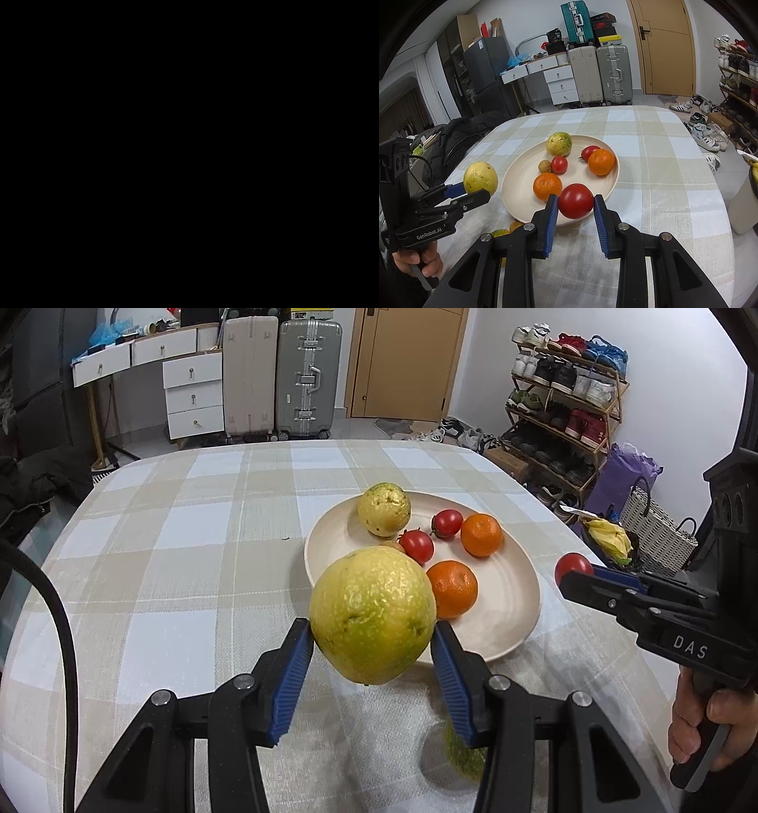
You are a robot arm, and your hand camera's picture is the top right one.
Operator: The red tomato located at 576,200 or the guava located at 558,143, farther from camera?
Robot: The guava
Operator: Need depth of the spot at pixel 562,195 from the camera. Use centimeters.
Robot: 11.6 cm
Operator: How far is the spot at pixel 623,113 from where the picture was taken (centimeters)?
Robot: 39.1 cm
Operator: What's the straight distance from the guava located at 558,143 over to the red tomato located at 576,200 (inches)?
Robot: 6.4 in
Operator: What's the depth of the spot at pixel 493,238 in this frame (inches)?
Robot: 2.5 in
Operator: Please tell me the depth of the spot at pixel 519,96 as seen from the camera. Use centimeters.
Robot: 201.4 cm
